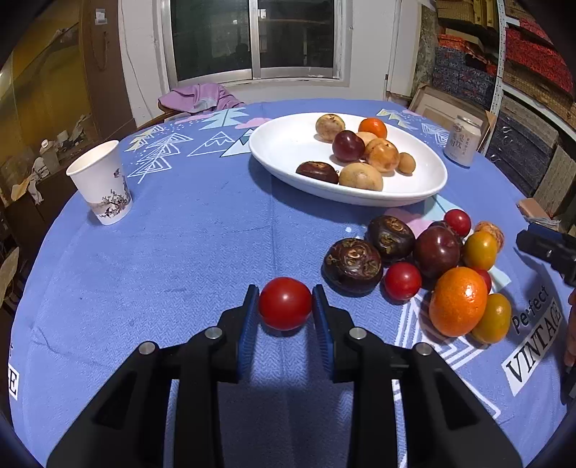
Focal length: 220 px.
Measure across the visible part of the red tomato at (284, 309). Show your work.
Physical size: about 3.0 cm
Endpoints: (284, 277), (284, 331)
Size in pixels = 331 - 277 = 54 px
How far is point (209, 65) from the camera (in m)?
1.027
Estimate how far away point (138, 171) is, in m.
0.290
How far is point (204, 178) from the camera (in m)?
0.257
